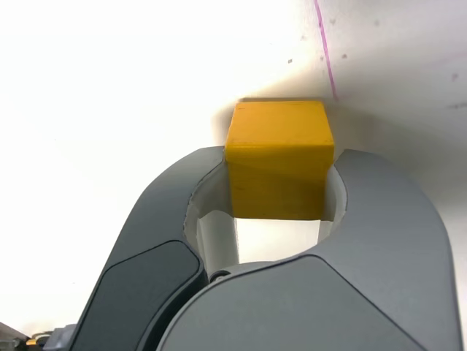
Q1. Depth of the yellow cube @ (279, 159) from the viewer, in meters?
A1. 0.101 meters

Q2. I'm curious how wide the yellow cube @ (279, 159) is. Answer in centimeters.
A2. 3.8 centimeters

